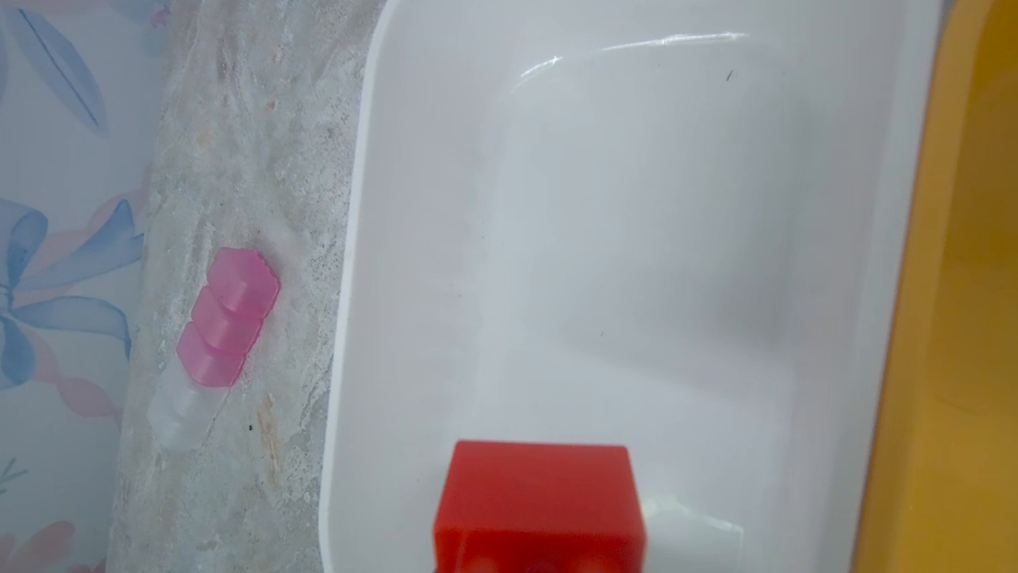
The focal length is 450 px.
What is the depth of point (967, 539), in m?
0.132
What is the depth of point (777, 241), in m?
0.155
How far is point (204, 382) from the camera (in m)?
0.300
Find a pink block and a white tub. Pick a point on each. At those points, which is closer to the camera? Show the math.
Pink block: at (229, 316), depth ≈ 28.5 cm
White tub: at (623, 207), depth ≈ 18.2 cm
Compare the depths: 18.2 < 28.5
Answer: white tub
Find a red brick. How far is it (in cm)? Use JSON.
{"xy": [538, 522], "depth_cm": 6.6}
